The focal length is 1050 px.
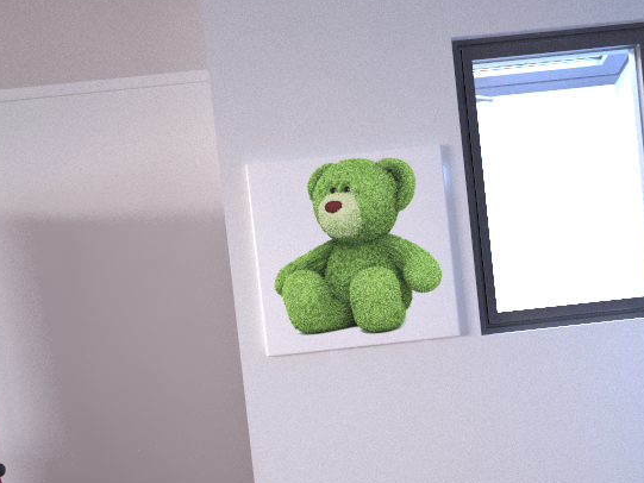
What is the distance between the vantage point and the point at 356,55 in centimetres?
248

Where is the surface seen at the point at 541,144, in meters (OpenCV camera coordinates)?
(0.52, -0.23, 2.54)

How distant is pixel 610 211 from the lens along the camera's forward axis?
2537 millimetres

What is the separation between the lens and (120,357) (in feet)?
9.09

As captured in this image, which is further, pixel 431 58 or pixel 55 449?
pixel 55 449

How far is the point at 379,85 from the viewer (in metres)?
2.48

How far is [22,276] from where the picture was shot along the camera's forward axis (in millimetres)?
2780

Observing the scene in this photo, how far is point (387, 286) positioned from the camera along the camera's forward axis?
243 centimetres

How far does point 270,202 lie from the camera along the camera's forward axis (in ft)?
7.98

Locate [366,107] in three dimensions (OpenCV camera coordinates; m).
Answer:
(0.10, -0.30, 2.47)

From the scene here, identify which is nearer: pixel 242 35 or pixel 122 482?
pixel 242 35

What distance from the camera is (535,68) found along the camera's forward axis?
256cm

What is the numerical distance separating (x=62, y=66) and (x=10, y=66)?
0.13 metres

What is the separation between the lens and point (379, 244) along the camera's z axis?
2.43 metres

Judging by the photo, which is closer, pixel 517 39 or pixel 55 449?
pixel 517 39

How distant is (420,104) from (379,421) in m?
0.74

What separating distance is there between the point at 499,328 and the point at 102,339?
1.04 meters

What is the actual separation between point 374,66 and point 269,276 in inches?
21.3

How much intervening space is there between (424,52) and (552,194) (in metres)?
0.45

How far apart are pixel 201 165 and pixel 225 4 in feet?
1.61

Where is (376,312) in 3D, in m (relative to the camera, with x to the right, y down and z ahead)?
(0.13, 0.16, 2.42)
